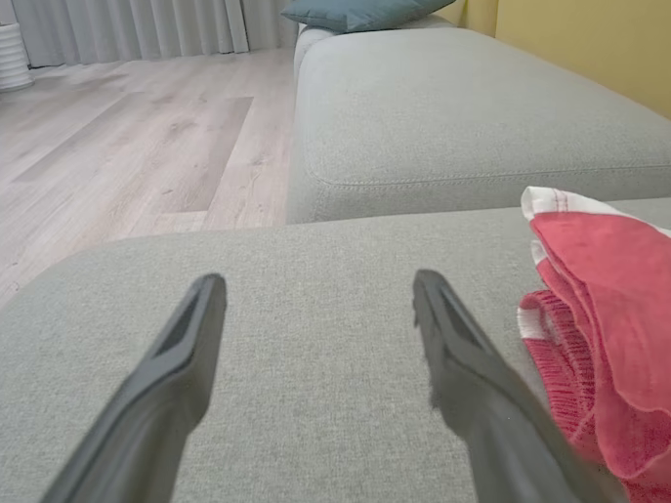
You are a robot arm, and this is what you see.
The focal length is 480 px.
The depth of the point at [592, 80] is 95.0 cm.
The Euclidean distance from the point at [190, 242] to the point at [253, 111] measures 179.2 cm.
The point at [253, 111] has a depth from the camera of 208.3 cm.
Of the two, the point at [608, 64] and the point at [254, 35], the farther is the point at [254, 35].
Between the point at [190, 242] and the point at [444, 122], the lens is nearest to the point at [190, 242].
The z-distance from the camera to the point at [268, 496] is 20.4 cm.
